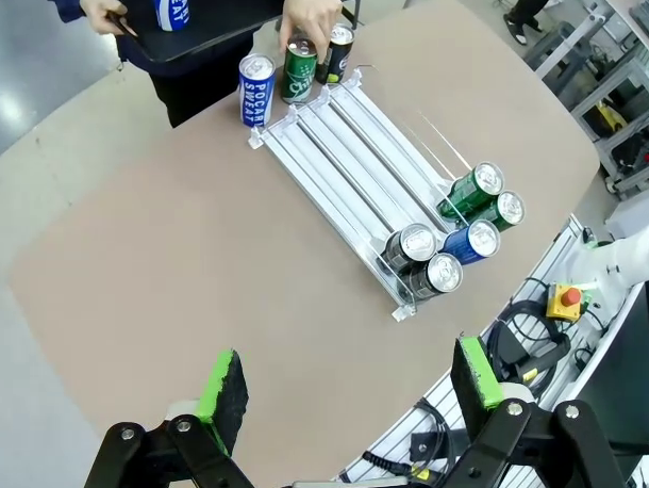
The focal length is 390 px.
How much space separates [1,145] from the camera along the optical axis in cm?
135.3

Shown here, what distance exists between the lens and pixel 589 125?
1.922 meters

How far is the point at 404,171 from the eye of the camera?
65.1 centimetres

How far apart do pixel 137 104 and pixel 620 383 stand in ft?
6.646

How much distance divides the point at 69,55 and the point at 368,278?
1987 mm

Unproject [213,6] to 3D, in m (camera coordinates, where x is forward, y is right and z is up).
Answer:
(0.554, -0.188, 0.406)

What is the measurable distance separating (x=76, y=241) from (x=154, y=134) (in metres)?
1.139

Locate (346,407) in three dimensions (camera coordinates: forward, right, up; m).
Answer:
(0.541, 0.033, -0.244)

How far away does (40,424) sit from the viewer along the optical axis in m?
1.109

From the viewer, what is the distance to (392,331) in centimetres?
58.2

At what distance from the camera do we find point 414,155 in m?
0.662

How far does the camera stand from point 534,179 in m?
0.717

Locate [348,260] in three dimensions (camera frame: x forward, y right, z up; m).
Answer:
(0.598, 0.037, -0.026)

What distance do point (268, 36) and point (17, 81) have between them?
1400 mm

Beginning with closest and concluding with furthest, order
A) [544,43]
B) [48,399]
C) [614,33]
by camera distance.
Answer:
1. [48,399]
2. [544,43]
3. [614,33]

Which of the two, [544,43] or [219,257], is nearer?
[219,257]

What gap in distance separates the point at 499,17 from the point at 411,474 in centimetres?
283.4

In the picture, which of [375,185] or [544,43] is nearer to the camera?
[375,185]

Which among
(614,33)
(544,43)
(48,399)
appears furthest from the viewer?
(614,33)

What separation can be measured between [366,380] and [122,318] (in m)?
0.378

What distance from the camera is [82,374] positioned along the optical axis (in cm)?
47.8

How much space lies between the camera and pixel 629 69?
147.2 centimetres

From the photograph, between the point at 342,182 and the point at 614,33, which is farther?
the point at 614,33
